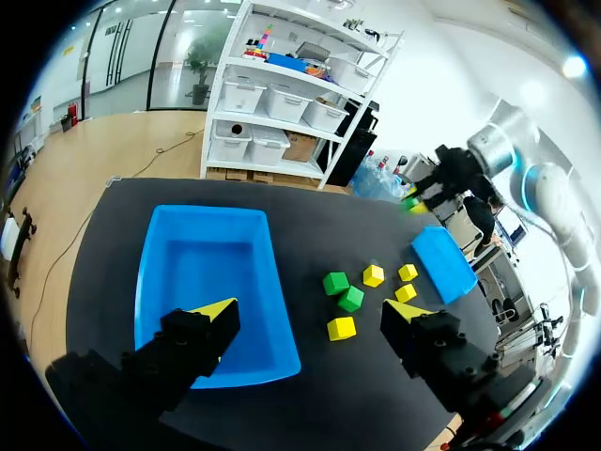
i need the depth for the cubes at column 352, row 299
It's 302 mm away.

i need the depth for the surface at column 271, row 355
It's 219 mm away.

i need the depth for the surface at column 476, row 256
It's 1879 mm away.

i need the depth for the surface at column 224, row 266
It's 280 mm away.

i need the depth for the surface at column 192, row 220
It's 252 mm away.

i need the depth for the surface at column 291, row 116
It's 1293 mm away.

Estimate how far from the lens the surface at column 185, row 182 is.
Its depth is about 350 mm.

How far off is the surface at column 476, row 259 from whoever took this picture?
The camera is 1834 mm from the surface at column 476, row 259.

